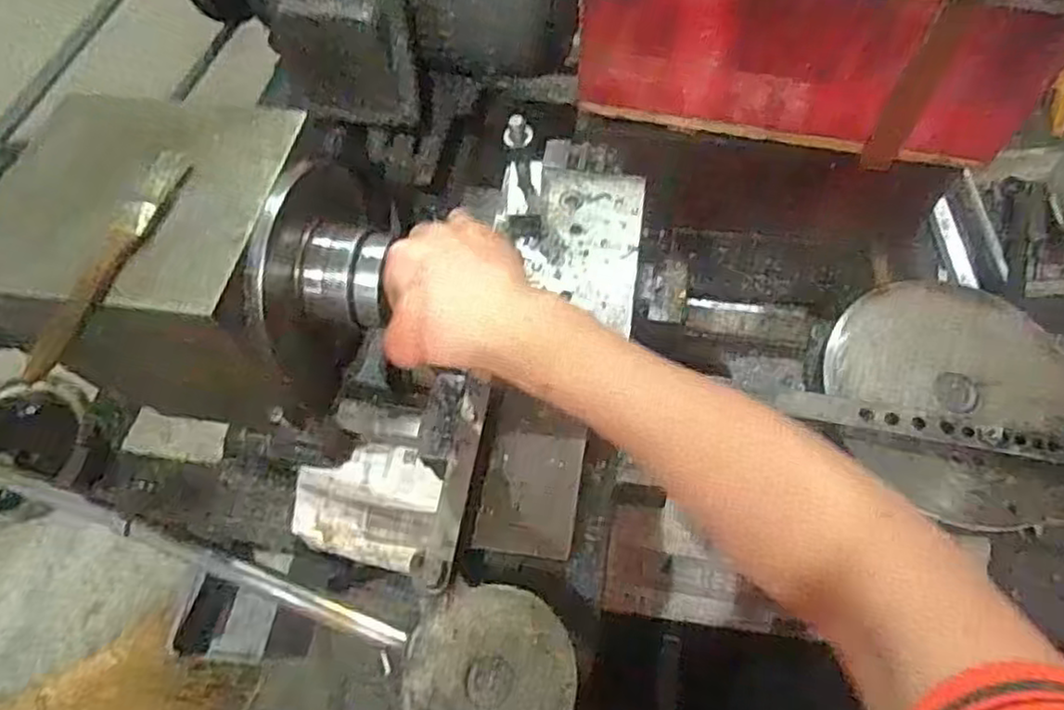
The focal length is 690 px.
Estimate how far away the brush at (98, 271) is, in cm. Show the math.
Edge pixels: (180, 156), (29, 383)
Actual span across the line of sight ≈ 15.3 cm
Span in the image = √((180 - 29)² + (383 - 156)²) = 273 px
Depth = focal length × actual span / span in the image = 690 × 15.3 / 273 = 38.7 cm
